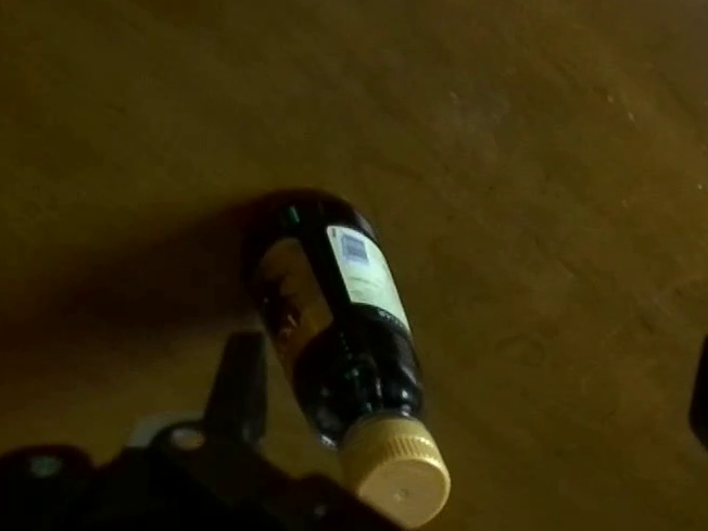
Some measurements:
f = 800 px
Q1. what depth is the spot at x=103, y=404 at
A1. about 0.465 meters

Q2. Tell me how far into the scene the spot at x=58, y=230 sits, measured from the camera.
A2. about 0.416 meters

Q3. How far back from the lens is the spot at x=15, y=266?
A3. about 0.418 meters

Q4. Distance, the spot at x=58, y=230 to the spot at x=103, y=404?
A4. about 0.113 meters

Q5. Is it the spot at x=328, y=402 or the spot at x=205, y=168 that's farther from the camera?
A5. the spot at x=205, y=168

Q6. If I'm looking through this camera, how far away is the spot at x=26, y=305?
A6. about 0.429 meters

Q7. does the spot at x=595, y=122 exceed 0.7 meters in distance from the camera
Answer yes or no.
A7. no

Q8. If you measured straight from the spot at x=15, y=266 to the spot at x=26, y=305 with a ruler, what would you get?
A8. about 0.024 meters

